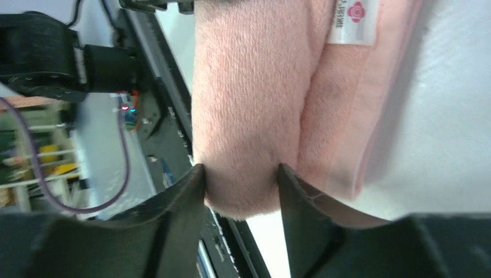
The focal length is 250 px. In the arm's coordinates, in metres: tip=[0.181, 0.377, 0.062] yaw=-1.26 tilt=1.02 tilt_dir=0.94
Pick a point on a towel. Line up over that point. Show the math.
Towel: at (249, 104)
Spot straight below the gripper: (241, 168)
Offset right in the image ~ 0.015 m
Offset up in the image ~ 0.037 m
Image right, in the arm's axes = (cos(yaw), sin(yaw)) = (cos(-1.26), sin(-1.26)) = (0.306, -0.952)
Image up, in the arm's axes = (-sin(yaw), cos(yaw)) = (0.952, 0.306)
Move = offset right * image right + offset up * image up = 0.015 * (0.306, -0.952) + 0.037 * (0.952, 0.306) = (0.040, -0.003) m
New position = tip + move = (0.181, 0.377) + (0.040, -0.003) = (0.221, 0.374) m
Distance to move = sqrt(0.040**2 + (-0.003)**2) = 0.040 m
Lined up to begin with (within 0.02 m)? 0.040 >= 0.02, so no
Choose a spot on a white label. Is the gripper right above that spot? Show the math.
White label: at (350, 20)
Spot straight below the gripper: (241, 168)
Offset right in the image ~ 0.045 m
Offset up in the image ~ 0.083 m
Image right, in the arm's axes = (cos(yaw), sin(yaw)) = (cos(-1.26), sin(-1.26)) = (0.306, -0.952)
Image up, in the arm's axes = (-sin(yaw), cos(yaw)) = (0.952, 0.306)
Move = offset right * image right + offset up * image up = 0.045 * (0.306, -0.952) + 0.083 * (0.952, 0.306) = (0.093, -0.017) m
New position = tip + move = (0.181, 0.377) + (0.093, -0.017) = (0.274, 0.360) m
Distance to move = sqrt(0.093**2 + (-0.017)**2) = 0.095 m
Lined up (within 0.02 m)? 0.095 >= 0.02, so no
